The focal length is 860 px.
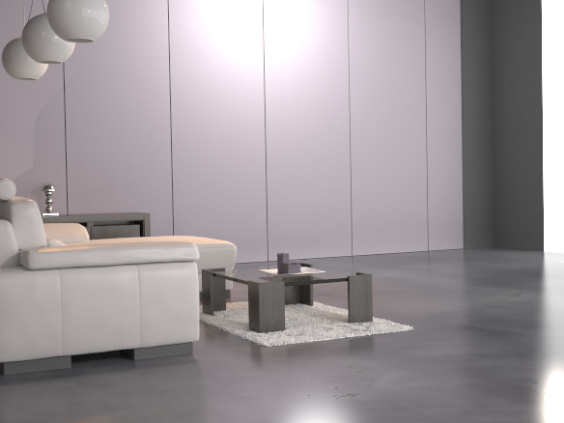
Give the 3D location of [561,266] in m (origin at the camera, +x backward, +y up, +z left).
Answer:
(-7.75, -0.50, -2.58)

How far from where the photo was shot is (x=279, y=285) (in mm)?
4612

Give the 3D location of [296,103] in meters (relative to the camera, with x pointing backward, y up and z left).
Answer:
(-8.97, 1.13, -0.15)

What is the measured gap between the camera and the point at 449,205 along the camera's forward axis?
32.2 feet

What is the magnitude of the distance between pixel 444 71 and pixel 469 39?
56 centimetres

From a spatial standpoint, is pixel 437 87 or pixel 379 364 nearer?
pixel 379 364

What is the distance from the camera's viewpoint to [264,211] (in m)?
8.85

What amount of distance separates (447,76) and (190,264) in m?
6.39

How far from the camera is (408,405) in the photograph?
3.08m

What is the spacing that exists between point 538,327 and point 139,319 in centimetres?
213

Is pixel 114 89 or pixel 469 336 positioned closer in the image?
pixel 469 336

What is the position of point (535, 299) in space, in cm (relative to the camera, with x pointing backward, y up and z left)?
(-563, -59, -170)

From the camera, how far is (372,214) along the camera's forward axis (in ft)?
30.8

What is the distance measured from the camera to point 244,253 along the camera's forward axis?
877cm

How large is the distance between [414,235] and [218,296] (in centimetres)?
463

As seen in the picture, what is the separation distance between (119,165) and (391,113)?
3097mm

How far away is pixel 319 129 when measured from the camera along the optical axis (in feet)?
29.8

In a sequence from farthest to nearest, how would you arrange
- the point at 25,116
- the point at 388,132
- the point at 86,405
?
the point at 388,132, the point at 25,116, the point at 86,405

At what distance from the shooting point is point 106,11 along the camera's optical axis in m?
4.44

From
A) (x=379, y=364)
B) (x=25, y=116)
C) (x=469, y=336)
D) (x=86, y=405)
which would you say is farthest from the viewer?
(x=25, y=116)

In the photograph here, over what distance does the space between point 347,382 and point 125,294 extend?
1.15 m

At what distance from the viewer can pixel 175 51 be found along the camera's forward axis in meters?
8.42

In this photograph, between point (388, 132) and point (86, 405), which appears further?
point (388, 132)
